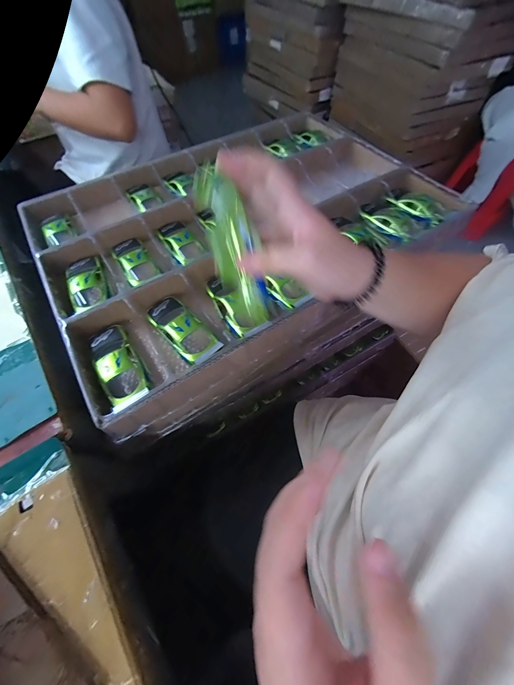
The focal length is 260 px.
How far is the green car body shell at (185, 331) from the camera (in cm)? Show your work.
Edges: (156, 303), (209, 357)
Physical span ≈ 10.1 cm
Apparent span = sqrt((209 - 156)^2 + (357 - 303)^2) = 76 px
Depth = focal length * physical span / apparent span = 260 * 10.1 / 76 = 34.6 cm
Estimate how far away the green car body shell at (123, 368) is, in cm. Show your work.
Edges: (101, 331), (134, 403)
Physical span ≈ 9.8 cm
Apparent span = sqrt((134 - 101)^2 + (403 - 331)^2) = 79 px
Depth = focal length * physical span / apparent span = 260 * 9.8 / 79 = 32.3 cm
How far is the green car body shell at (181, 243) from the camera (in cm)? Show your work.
Edges: (165, 225), (191, 261)
Physical span ≈ 7.3 cm
Apparent span = sqrt((191 - 165)^2 + (261 - 225)^2) = 44 px
Depth = focal length * physical span / apparent span = 260 * 7.3 / 44 = 43.1 cm
